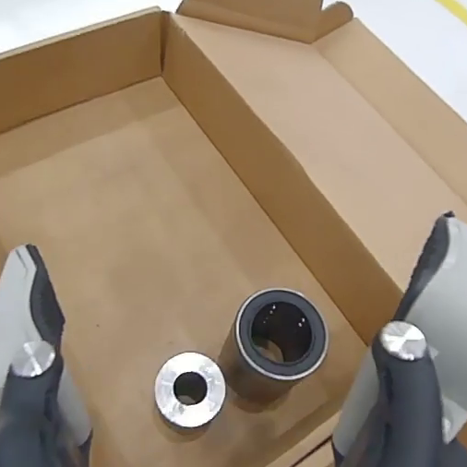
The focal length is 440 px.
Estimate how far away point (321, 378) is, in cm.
29.8
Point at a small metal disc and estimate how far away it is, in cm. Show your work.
Location: (190, 383)
Edge pixels: (190, 352), (190, 429)
Span in pixels = 429 - 352 = 77 px
Actual span ≈ 4.0 cm
Distance from the camera = focal length · actual span / span in pixels = 440 · 4.0 / 77 = 22.9 cm
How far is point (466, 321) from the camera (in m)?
0.087
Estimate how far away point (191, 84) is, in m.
0.373
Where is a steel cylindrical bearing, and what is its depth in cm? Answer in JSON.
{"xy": [276, 342], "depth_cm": 27.3}
